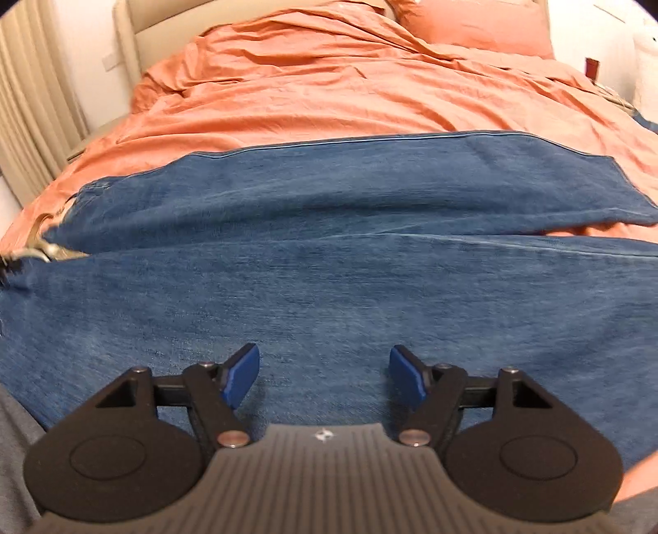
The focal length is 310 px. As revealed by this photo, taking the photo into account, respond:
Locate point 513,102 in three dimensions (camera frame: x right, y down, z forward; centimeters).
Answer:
(33.9, -32.1, 41.3)

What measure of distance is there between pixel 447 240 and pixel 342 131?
0.839 ft

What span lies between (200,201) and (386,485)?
0.32m

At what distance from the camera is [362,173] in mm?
316

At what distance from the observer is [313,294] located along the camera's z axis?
0.689 ft

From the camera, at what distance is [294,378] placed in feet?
0.59

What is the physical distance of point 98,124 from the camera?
119.5 cm

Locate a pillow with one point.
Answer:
[472, 20]

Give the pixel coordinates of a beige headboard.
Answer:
(164, 24)

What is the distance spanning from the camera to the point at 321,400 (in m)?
0.17

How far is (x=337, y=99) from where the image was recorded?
47.2cm

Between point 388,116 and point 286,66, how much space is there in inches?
20.31

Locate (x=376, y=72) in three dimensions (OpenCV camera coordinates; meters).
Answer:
(0.105, -0.457, 0.560)

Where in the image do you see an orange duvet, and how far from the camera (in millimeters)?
(329,82), 561 millimeters

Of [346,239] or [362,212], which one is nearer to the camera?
[346,239]

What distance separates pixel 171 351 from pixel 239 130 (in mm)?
390

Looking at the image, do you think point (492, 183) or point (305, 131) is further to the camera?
point (305, 131)

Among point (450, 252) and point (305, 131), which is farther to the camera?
point (305, 131)

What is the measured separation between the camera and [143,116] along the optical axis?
26.03 inches

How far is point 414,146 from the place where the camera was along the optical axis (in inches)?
13.62
